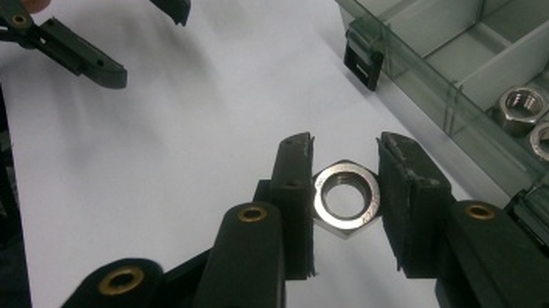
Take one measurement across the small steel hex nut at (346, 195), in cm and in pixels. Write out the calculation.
Physical size ≈ 2.1 cm
Endpoints: (346, 161), (346, 237)
Apparent size = 237 − 161 = 76 px
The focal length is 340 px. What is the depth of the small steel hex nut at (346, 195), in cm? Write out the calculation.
Distance from the camera = focal length × physical size / apparent size = 340 × 2.1 / 76 = 9.4 cm
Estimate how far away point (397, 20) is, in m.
0.162
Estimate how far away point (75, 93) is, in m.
0.260
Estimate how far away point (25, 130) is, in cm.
25.6
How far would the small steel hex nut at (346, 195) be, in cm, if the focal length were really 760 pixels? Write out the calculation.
Distance from the camera = focal length × physical size / apparent size = 760 × 2.1 / 76 = 21.0 cm
